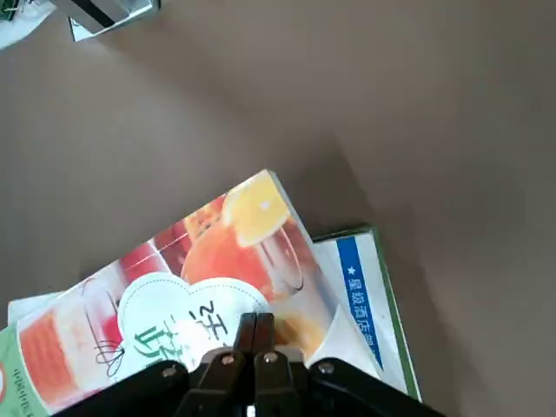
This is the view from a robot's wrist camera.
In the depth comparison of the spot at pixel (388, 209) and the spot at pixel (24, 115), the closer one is the spot at pixel (388, 209).
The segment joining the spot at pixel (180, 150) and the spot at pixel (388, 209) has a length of 15cm.
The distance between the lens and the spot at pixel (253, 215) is 16cm.
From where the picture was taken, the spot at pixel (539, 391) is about 18cm away.
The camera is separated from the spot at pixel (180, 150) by 25cm.
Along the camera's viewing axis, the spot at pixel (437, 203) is 20cm out.
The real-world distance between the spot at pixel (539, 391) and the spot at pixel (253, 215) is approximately 18cm.
